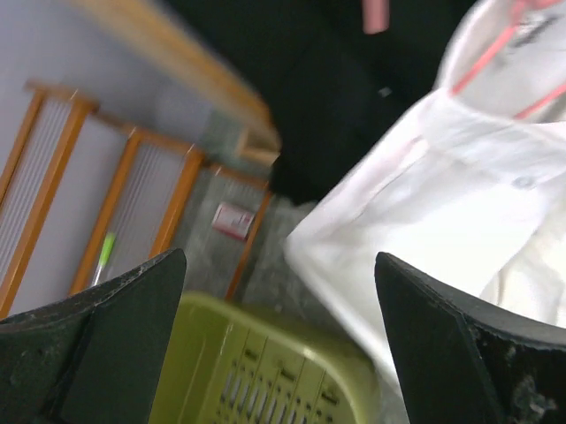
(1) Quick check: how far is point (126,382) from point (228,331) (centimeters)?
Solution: 45.1 cm.
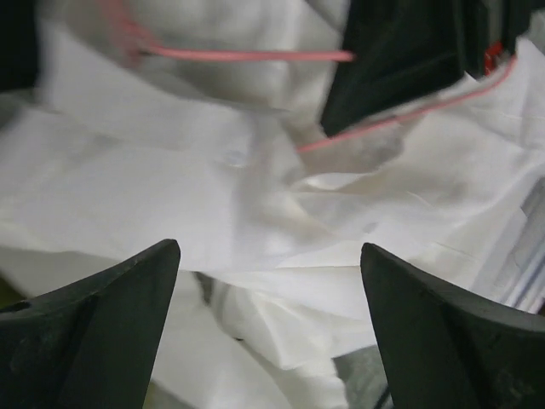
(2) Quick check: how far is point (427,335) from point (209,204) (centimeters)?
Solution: 16.6 cm.
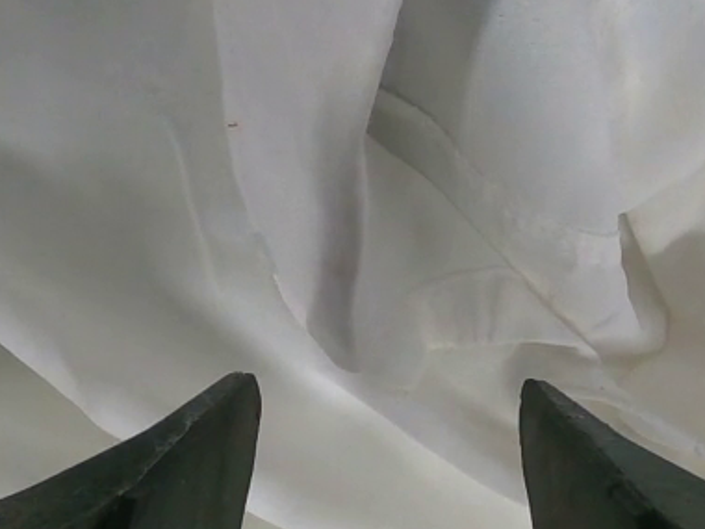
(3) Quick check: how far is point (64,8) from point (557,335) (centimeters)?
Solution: 12.9 cm.
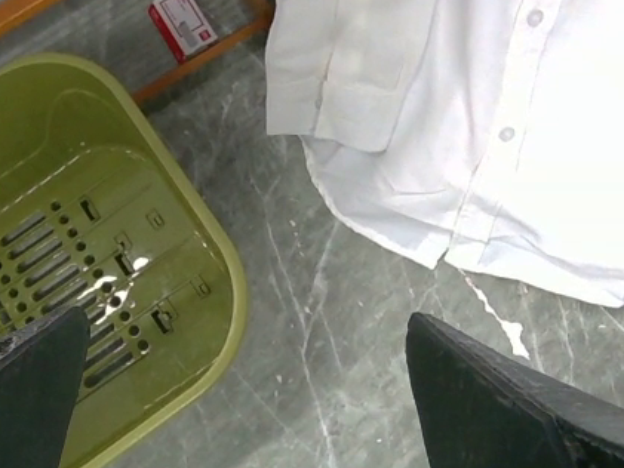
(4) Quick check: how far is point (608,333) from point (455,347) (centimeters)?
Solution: 48.4 cm.
